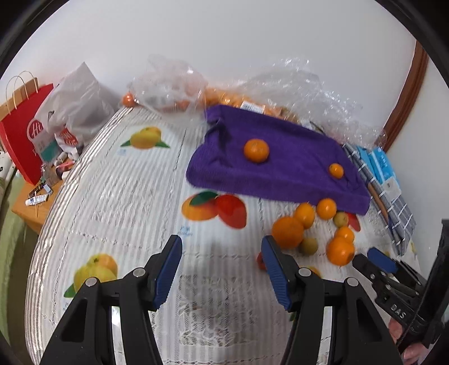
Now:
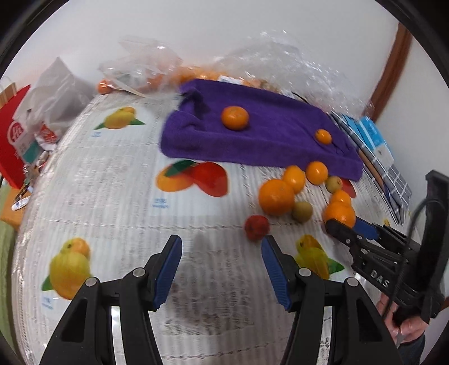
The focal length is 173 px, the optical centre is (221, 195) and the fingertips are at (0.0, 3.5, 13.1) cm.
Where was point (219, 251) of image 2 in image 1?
[234, 278]
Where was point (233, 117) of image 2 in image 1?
[255, 151]
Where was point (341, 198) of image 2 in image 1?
[345, 234]
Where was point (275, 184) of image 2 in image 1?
[288, 220]
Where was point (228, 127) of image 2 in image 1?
[250, 160]
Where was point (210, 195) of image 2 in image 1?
[229, 227]
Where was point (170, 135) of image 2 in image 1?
[197, 168]
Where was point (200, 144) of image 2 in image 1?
[224, 179]
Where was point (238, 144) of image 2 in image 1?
[258, 180]
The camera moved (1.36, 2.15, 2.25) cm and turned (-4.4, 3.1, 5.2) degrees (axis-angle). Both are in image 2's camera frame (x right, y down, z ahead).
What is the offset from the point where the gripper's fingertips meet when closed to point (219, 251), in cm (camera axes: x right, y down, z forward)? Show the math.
In image 1: (234, 278)
Lens distortion: too large to triangulate
Estimated depth ≈ 15.0 cm
Right of the camera ≈ -0.2 cm
Down from the camera ≈ 5.1 cm
From the fingertips = (right, down, depth) − fingertips = (-0.2, 5.1, 15.0) − (0.0, 3.5, 13.1) = (-0.2, 1.6, 1.9) cm
Between the fingers? no
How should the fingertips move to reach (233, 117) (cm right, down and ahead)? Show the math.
In image 1: (255, 151)
Lens distortion: too large to triangulate
Estimated depth ≈ 23.6 cm
Right of the camera ≈ 1.8 cm
Down from the camera ≈ -11.4 cm
From the fingertips = (right, down, depth) − fingertips = (1.8, -11.4, 23.6) − (0.0, 3.5, 13.1) = (1.8, -14.9, 10.5) cm
Between the fingers? no
